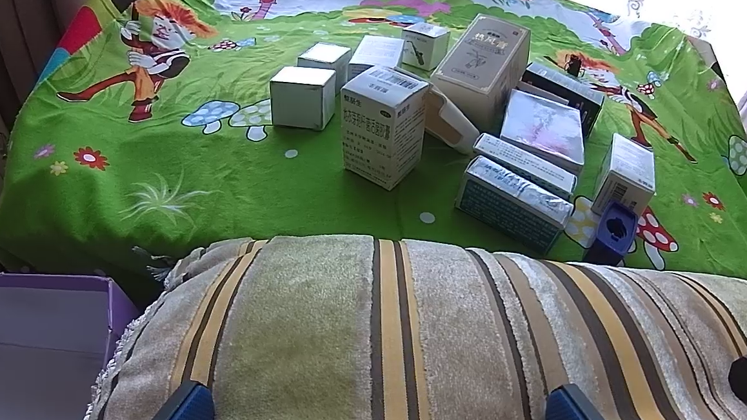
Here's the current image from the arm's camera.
The white medicine box at 384,128 has a width of 0.055 metres.
The estimated depth of the green cartoon cloth at 142,186 from the camera is 0.256 metres.
From the lens, the striped plush cushion at 419,405 is about 0.107 metres away.
Comparing the white medicine box at 384,128 and the tall beige box at 484,63, the more distant object is the tall beige box.
